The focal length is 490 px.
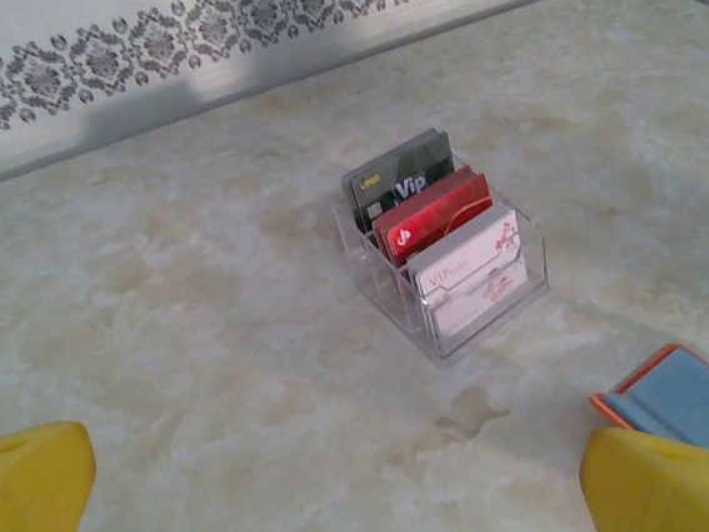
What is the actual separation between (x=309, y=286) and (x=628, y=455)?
29.9 centimetres

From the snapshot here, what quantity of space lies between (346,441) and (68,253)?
0.290 m

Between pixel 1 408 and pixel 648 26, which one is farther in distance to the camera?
pixel 648 26

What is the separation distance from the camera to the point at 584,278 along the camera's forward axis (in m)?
0.361

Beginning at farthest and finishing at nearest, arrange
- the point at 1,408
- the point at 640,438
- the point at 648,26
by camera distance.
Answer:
the point at 648,26 > the point at 1,408 > the point at 640,438

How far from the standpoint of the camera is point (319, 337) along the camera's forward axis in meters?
0.340

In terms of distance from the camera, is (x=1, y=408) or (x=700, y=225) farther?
(x=700, y=225)

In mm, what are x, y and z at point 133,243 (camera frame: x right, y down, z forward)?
(-189, -19, 410)

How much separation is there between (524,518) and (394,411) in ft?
0.292

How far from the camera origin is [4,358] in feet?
1.114

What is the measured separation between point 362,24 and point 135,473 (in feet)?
1.788

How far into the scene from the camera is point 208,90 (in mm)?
557

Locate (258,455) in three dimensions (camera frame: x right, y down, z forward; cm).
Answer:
(-5.7, 11.2, 28.7)

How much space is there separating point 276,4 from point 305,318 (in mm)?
378

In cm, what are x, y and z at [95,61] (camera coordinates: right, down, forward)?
(-26.1, -20.5, 48.1)

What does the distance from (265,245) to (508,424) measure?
224 millimetres

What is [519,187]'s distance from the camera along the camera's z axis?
16.92 inches

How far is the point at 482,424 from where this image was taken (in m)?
0.294

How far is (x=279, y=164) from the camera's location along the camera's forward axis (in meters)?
0.469

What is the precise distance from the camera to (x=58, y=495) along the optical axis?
8.2cm

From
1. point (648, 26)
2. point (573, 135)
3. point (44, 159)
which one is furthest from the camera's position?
point (648, 26)

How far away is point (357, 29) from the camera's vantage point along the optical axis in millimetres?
604

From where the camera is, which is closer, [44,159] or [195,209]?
[195,209]
